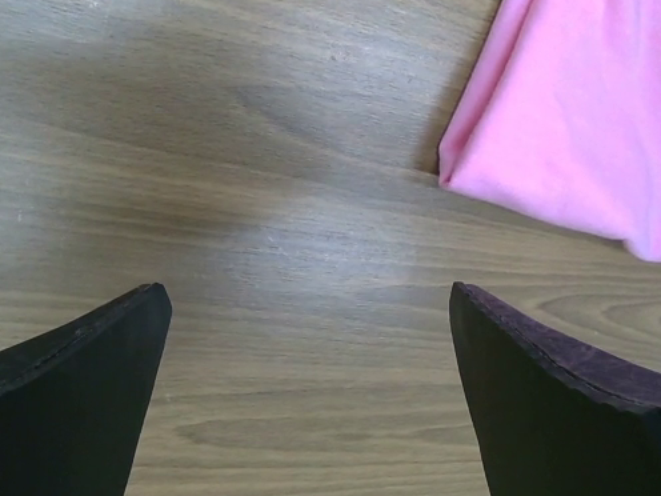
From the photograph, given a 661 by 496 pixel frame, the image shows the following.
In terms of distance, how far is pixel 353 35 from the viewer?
0.594 feet

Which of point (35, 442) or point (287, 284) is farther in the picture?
point (287, 284)

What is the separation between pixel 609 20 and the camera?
0.196 m

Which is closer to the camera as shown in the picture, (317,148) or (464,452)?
(317,148)

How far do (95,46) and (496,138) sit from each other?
13.9 centimetres

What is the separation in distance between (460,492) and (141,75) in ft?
0.840

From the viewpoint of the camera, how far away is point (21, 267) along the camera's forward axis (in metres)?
0.170

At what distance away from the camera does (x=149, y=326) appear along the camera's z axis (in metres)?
0.138

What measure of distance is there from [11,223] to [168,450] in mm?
108

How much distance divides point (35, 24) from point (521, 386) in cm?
16.1

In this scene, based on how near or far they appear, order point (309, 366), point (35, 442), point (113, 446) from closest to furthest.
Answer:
1. point (35, 442)
2. point (113, 446)
3. point (309, 366)

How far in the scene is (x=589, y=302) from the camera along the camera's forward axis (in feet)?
0.875

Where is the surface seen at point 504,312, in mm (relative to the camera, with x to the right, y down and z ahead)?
(38, 14, 115)

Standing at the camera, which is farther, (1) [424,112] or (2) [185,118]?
(1) [424,112]

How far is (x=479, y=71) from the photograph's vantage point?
197 millimetres

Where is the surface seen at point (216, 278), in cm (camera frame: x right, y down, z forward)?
(-4.2, 1.1, 19.4)

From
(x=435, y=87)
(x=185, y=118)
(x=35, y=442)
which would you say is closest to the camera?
(x=35, y=442)

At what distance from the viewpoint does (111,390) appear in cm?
11.3

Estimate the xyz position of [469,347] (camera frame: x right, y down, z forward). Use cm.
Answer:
(3.6, 2.6, 13.7)

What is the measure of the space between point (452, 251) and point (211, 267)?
103mm

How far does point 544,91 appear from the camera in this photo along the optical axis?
0.632 ft

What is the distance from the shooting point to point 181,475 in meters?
0.218

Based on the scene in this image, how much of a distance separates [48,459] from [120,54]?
120mm
